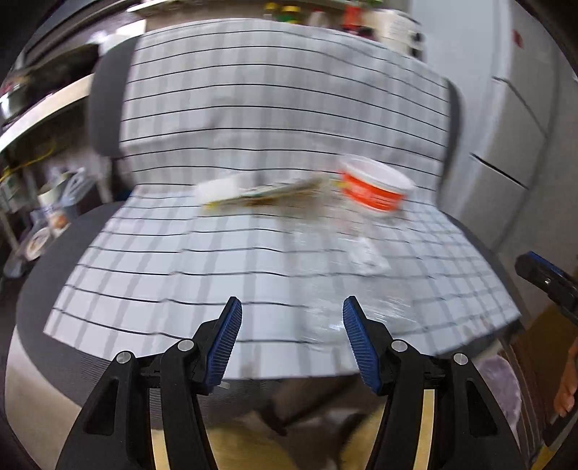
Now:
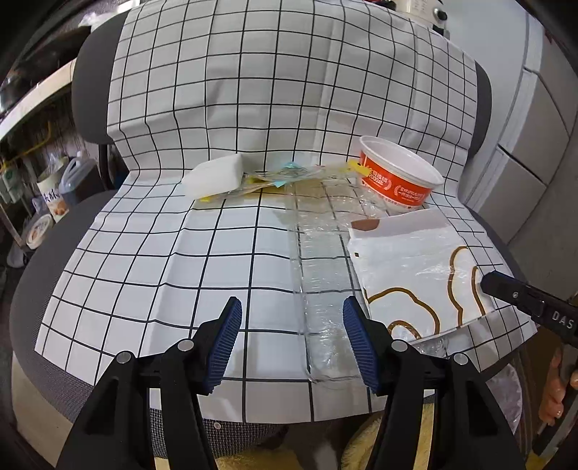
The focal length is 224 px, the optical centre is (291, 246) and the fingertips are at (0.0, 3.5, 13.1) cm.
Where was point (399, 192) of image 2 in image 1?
[375, 199]
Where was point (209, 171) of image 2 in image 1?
[214, 184]
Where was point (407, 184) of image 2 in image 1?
[380, 192]
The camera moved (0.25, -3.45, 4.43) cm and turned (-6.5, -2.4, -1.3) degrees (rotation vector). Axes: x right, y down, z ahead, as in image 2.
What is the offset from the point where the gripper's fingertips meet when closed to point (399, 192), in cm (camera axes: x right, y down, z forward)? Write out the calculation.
Same point in image 1: (375, 199)
Lens distortion: too large to triangulate
Depth by eye: about 27.0 cm
Right of the camera: about 14.6 cm
Down from the camera: about -7.3 cm
From the fingertips = (right, down, depth) - fingertips = (14.6, -7.3, 27.0) - (0.0, 3.5, 13.1) = (14.6, -10.8, 13.9) cm
Would the fingertips close on that exact spot? no
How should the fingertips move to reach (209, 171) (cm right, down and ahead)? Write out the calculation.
Same point in image 1: (214, 184)
Lens distortion: too large to triangulate
Depth by eye: about 24.2 cm
Right of the camera: about -9.7 cm
Down from the camera: about -8.9 cm
From the fingertips = (right, down, depth) - fingertips = (-9.7, -8.9, 24.2) - (0.0, 3.5, 13.1) = (-9.7, -12.4, 11.1) cm
Would the fingertips close on that exact spot? no
